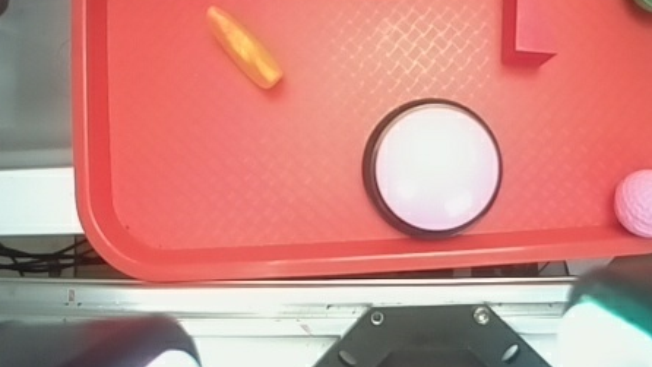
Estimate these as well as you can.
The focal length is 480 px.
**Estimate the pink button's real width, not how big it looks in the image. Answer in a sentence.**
The estimated width of the pink button is 0.085m.

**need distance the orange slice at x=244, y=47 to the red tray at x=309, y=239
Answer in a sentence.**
Measured in 3D, the distance from the orange slice to the red tray is 0.128m.

